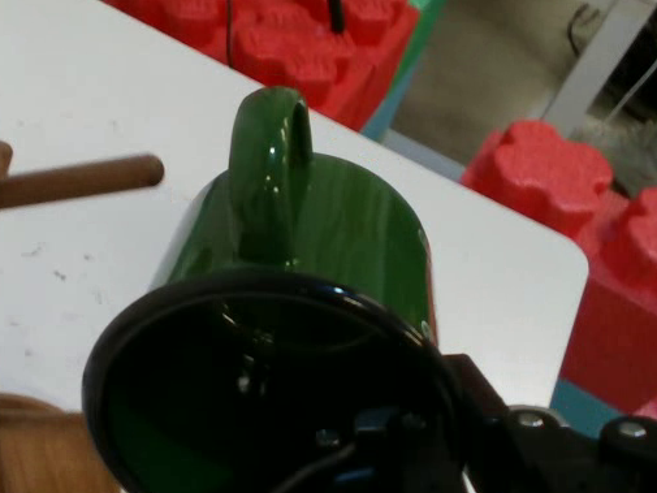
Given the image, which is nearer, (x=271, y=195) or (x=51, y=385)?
(x=271, y=195)

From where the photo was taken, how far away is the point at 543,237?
0.688 metres

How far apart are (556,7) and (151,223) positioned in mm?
1902

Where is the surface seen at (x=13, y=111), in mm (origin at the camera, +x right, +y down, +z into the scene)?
(-252, -108, 627)

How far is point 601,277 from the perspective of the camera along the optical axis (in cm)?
82.4

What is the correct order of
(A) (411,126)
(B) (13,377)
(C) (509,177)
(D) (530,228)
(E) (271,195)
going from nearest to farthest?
(E) (271,195) → (B) (13,377) → (D) (530,228) → (C) (509,177) → (A) (411,126)

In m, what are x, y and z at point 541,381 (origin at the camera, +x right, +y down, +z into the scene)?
(0.156, 0.099, 0.584)

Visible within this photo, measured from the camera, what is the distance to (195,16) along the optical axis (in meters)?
0.833

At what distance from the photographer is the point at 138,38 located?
72.7cm

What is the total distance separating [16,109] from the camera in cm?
62.9

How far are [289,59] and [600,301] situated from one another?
1.355ft

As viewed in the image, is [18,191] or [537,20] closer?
[18,191]

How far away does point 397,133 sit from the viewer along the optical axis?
162.1cm

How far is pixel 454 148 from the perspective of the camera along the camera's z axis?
1.699 metres

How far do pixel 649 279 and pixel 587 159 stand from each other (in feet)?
0.452

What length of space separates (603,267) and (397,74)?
1.419 feet

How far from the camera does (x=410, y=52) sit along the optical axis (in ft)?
3.657

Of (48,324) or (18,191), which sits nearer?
(18,191)

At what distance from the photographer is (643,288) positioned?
32.78 inches

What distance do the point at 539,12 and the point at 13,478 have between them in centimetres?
203.8

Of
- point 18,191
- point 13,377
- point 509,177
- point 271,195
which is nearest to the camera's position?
point 271,195

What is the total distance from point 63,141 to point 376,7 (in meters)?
0.448

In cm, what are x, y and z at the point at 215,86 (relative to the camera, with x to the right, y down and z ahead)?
(-10.2, -14.5, 71.2)
